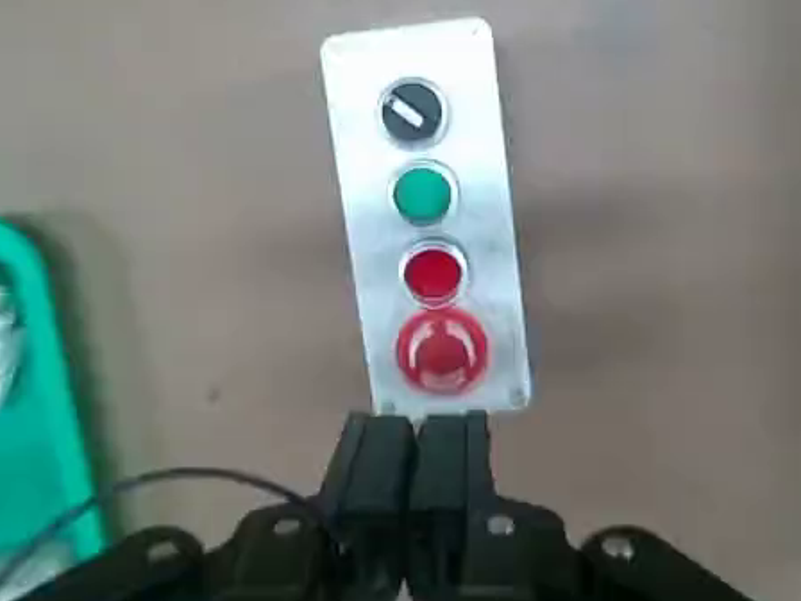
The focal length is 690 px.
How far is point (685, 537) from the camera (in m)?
0.394
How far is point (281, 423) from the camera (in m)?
0.387
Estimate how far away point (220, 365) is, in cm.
38.2
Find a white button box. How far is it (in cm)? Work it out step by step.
Position in the image: (422, 215)
Endpoints: (347, 230), (512, 211)
Apparent size = √((512 − 347)² + (230 − 211)²) = 166 px
Physical size ≈ 7.0 cm
Depth = focal length × physical size ÷ apparent size = 690 × 7.0 ÷ 166 = 29.1 cm
